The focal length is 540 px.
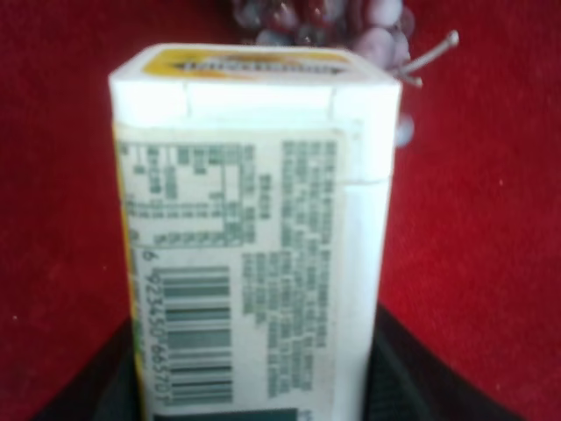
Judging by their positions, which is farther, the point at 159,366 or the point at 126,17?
the point at 126,17

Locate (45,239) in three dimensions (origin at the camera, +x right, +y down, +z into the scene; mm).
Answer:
(-131, 9, 295)

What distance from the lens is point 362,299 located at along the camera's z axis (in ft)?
0.308

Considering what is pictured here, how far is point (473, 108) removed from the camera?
0.315 metres

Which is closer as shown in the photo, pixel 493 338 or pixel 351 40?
pixel 351 40

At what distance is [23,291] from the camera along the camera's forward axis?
0.295m

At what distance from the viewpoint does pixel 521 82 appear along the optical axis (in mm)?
317

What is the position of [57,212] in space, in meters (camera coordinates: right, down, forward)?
(-0.124, -0.005, 0.295)

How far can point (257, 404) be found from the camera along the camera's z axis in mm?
100

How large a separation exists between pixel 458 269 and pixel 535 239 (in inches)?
1.96

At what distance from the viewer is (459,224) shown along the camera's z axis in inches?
12.51

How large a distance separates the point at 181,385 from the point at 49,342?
234 millimetres

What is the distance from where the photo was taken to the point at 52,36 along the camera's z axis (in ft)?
0.947

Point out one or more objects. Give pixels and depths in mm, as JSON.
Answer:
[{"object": "carton", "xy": [254, 238], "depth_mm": 86}]

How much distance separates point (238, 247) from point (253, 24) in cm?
18.6

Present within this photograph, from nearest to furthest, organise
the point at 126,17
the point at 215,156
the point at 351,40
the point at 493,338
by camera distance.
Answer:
1. the point at 215,156
2. the point at 351,40
3. the point at 126,17
4. the point at 493,338

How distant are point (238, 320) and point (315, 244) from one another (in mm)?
19

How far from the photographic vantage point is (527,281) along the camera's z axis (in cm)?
32.4
